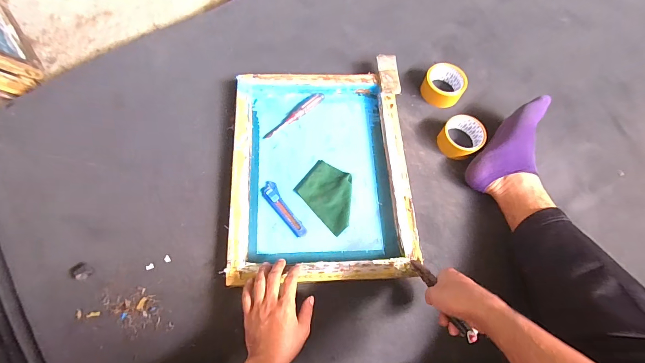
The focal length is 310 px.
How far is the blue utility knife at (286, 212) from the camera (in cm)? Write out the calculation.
Edges: (265, 182), (301, 237)
Real span across the view: about 13.3 cm
Apparent span = sqrt((301 - 265)^2 + (237 - 182)^2) = 66 px
Distance from the camera = focal length * real span / apparent span = 310 * 13.3 / 66 = 62.5 cm
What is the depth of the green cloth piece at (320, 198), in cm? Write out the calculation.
Edges: (303, 177), (349, 224)
Real span across the view: about 13.5 cm
Apparent span = sqrt((349 - 303)^2 + (224 - 177)^2) = 66 px
Distance from the camera = focal length * real span / apparent span = 310 * 13.5 / 66 = 63.4 cm
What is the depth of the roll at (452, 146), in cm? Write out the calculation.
Edges: (436, 137), (487, 137)
Real span across the view: about 11.0 cm
Apparent span = 487 - 436 = 51 px
Distance from the camera = focal length * real span / apparent span = 310 * 11.0 / 51 = 66.9 cm
